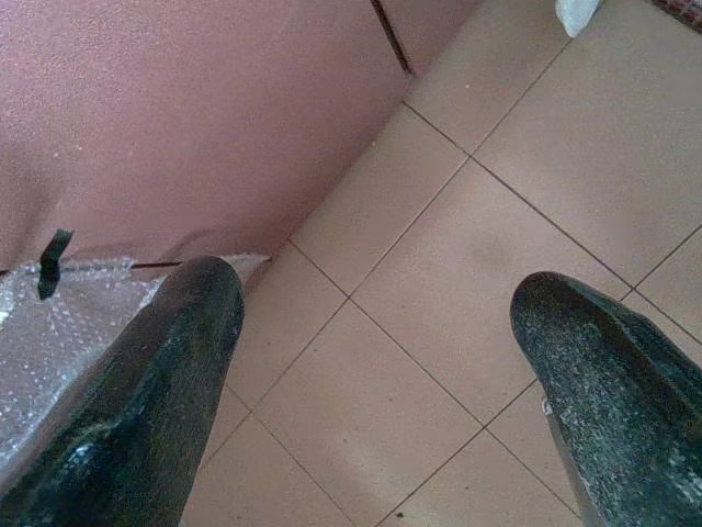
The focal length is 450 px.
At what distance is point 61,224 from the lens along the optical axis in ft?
1.11

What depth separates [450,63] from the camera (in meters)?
0.67

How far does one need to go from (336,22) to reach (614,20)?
41.9cm

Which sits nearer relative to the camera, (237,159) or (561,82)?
(237,159)

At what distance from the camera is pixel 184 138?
0.37m

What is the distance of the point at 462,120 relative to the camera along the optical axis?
2.213 feet

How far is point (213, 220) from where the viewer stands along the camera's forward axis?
0.50m

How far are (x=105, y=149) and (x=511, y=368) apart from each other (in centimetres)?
61.4

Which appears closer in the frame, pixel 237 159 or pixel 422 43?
pixel 237 159

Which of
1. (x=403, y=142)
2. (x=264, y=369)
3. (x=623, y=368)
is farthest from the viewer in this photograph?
(x=264, y=369)

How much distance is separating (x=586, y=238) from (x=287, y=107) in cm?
45.4

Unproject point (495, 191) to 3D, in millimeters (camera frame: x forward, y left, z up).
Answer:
(668, -214, 111)

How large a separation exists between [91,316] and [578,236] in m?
0.62

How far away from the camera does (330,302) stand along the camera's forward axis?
0.78 m

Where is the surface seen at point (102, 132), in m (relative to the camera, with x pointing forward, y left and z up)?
(0.308, 0.175, 0.093)

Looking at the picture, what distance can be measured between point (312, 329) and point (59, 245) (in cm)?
49.6

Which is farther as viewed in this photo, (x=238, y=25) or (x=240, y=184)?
(x=240, y=184)

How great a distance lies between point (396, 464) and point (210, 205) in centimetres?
54.8

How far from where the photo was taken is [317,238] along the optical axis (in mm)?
780

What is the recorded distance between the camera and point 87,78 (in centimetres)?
27.2

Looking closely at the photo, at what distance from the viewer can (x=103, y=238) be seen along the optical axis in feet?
1.25

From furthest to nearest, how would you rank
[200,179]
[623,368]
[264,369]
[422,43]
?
[264,369] → [422,43] → [200,179] → [623,368]

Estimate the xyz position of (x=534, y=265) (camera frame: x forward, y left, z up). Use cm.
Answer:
(66.0, -27.1, 0.0)
